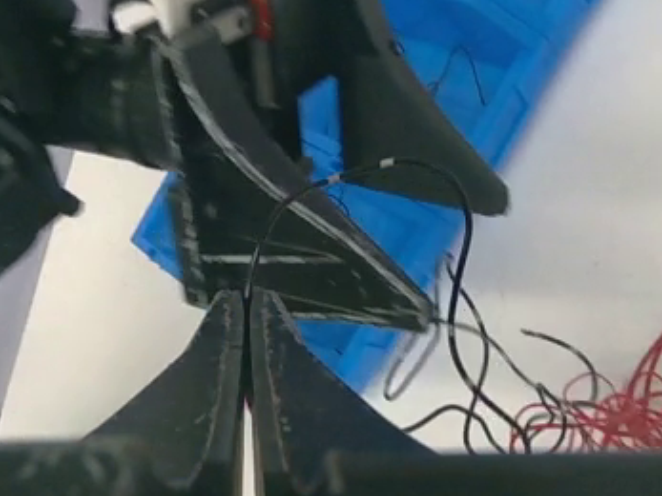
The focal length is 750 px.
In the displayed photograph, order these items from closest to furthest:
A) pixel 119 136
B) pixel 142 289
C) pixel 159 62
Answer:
pixel 159 62 → pixel 119 136 → pixel 142 289

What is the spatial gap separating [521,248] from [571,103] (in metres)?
0.120

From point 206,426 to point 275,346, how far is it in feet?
0.102

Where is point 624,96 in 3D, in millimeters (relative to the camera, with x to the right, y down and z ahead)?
(216, -113, 568)

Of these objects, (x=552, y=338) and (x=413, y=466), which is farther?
(x=552, y=338)

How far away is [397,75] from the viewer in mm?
306

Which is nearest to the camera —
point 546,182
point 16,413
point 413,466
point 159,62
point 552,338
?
point 413,466

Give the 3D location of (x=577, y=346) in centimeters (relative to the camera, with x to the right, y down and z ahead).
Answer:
(16.8, 6.7, 53.6)

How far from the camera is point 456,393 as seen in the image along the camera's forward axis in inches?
22.60

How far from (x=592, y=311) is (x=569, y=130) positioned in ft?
0.466

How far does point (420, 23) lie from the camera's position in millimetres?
634

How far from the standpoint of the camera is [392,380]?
0.606 meters

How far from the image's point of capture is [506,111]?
56.5 centimetres

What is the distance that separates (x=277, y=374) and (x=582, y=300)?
48.0 centimetres

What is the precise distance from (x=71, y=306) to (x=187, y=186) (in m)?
0.688

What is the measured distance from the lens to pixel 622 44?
1.903ft

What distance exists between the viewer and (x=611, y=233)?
0.545 metres

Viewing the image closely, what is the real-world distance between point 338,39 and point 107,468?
29.4 centimetres

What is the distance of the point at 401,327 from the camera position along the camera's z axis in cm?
25.4

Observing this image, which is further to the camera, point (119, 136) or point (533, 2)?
point (533, 2)

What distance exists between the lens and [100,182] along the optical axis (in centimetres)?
91.3

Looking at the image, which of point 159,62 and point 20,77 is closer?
point 159,62

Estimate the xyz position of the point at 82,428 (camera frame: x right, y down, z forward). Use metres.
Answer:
(-0.271, 0.197, 0.797)
